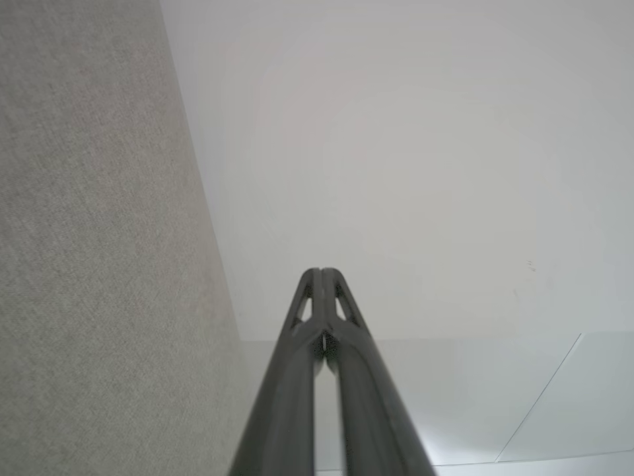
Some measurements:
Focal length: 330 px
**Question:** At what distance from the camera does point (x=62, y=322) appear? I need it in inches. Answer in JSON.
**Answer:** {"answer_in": 7.1}

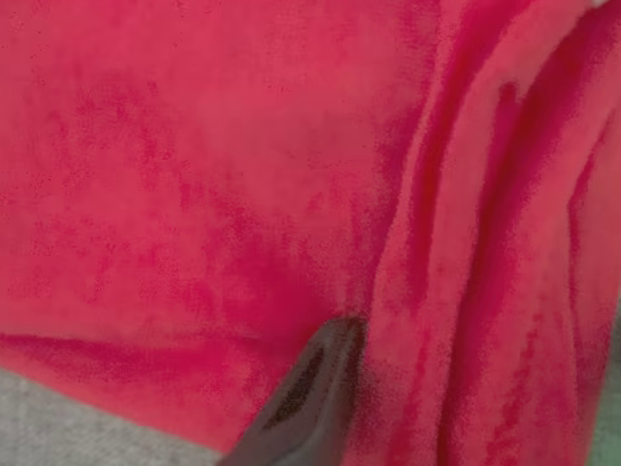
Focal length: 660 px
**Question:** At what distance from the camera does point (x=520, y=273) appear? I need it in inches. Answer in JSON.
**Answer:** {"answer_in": 3.2}

